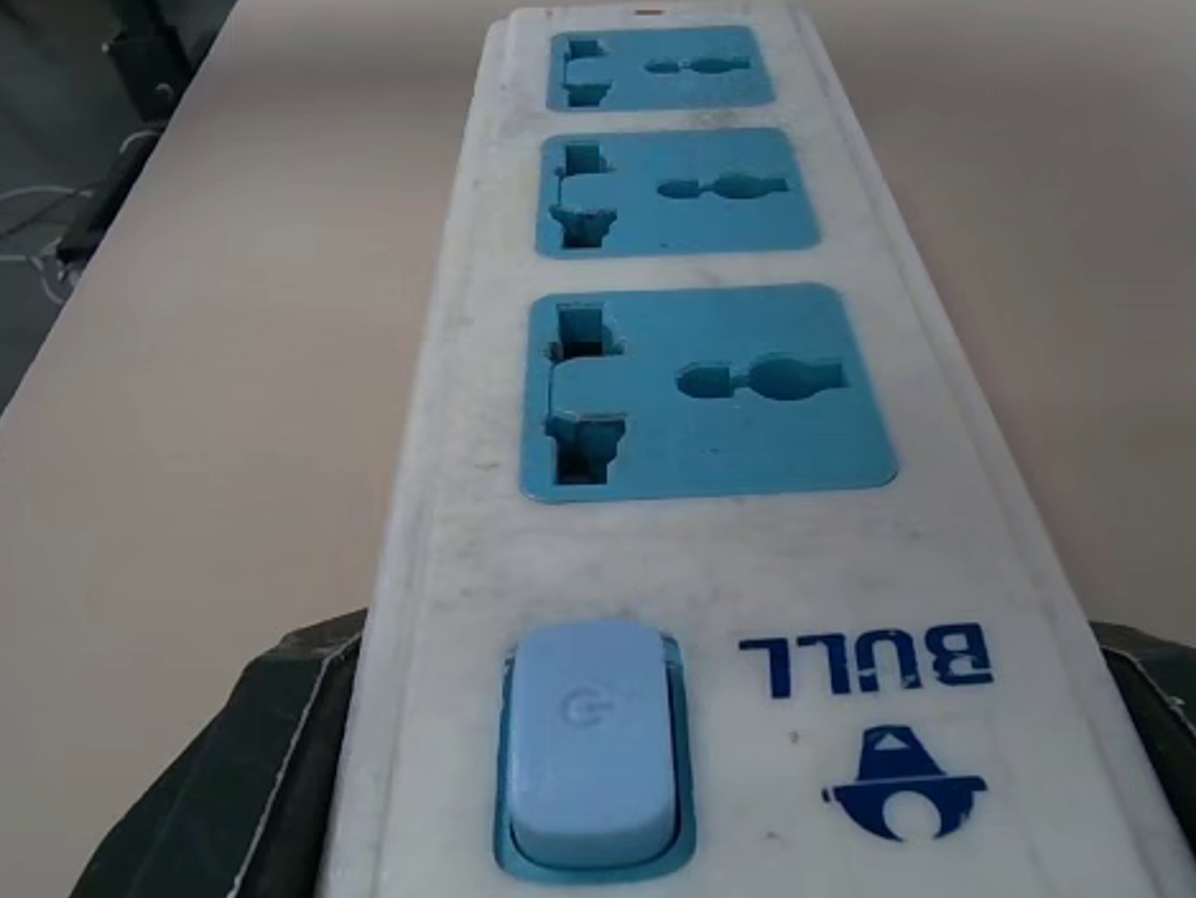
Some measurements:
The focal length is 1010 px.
To pick up the switch, how wide is it across?
11 mm
Work out how long the switch is.
17 mm
